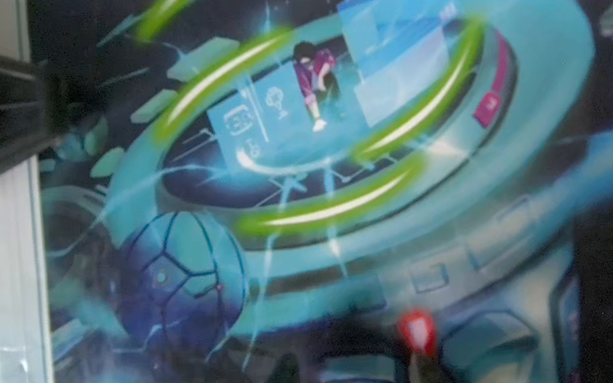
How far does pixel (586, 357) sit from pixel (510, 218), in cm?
About 3.2 cm.
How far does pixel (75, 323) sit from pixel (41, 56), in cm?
About 7.5 cm.
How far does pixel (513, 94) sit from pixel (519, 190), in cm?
About 2.1 cm.
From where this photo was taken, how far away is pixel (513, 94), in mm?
About 78 mm.
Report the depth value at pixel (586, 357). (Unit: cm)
About 7.7 cm.
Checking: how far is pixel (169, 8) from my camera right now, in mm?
About 109 mm.
